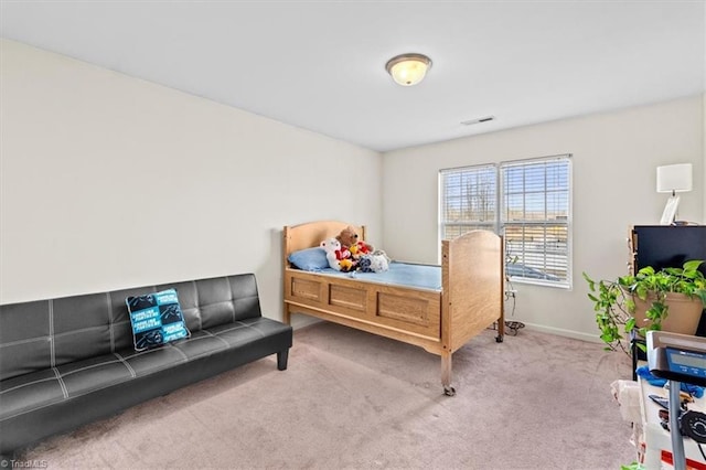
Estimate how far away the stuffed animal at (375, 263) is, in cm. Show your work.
Opposite edges: (357, 263), (389, 263)
True size ≈ 32.2 cm
Size in pixels = 389 - 357 = 32 px
Focal length ≈ 320 px
Depth = focal length · true size / size in pixels = 320 · 32.2 / 32 = 322.0 cm
